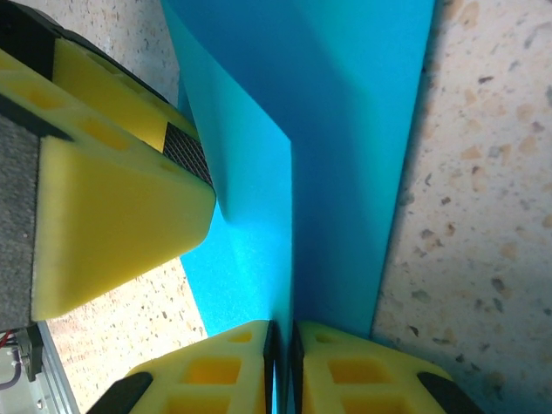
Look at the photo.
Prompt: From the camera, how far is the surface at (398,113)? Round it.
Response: 3in.

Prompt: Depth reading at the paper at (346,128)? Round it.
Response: It's about 3in away.

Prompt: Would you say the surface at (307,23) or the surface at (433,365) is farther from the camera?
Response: The surface at (307,23) is farther.

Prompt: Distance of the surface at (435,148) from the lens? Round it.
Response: 3in or so.

